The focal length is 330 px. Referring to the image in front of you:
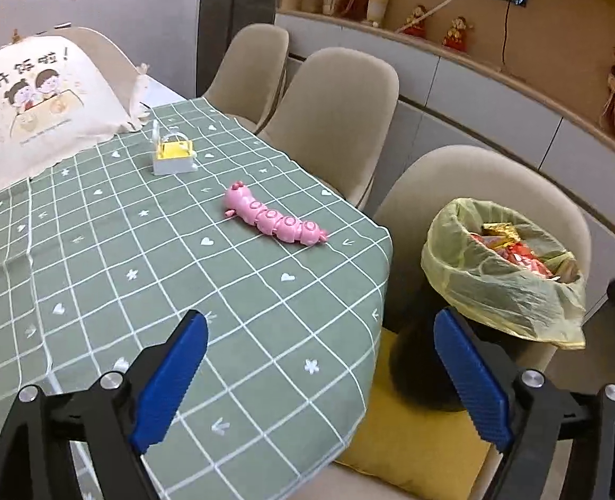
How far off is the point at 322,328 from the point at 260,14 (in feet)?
5.185

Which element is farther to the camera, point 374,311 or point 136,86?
point 136,86

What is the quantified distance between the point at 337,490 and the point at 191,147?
624mm

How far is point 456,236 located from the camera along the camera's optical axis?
1.100 ft

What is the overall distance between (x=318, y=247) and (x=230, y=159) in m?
0.236

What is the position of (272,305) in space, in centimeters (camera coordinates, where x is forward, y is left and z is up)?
(33.0, 3.6, -5.7)

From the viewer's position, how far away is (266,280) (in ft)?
1.151

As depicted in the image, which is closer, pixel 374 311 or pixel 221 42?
pixel 374 311

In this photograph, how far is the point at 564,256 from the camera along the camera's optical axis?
360 mm

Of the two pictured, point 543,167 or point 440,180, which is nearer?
point 440,180

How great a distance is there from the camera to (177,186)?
1.458 feet

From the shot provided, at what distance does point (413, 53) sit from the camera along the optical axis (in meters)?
0.868

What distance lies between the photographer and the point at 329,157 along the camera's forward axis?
1038mm

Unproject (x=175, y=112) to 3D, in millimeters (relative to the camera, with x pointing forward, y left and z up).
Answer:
(637, 299, 303)

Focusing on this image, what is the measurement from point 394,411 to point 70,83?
830mm

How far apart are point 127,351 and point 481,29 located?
1.352 metres

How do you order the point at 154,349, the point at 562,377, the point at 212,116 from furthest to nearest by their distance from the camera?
the point at 562,377 → the point at 212,116 → the point at 154,349

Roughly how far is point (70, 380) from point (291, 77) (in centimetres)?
132.7

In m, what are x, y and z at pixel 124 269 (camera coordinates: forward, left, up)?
(0.329, 0.208, -0.024)

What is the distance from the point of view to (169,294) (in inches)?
12.54

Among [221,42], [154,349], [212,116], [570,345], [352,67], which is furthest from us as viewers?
[221,42]

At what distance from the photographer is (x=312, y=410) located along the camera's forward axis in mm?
257

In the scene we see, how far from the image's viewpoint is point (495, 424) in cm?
6.5
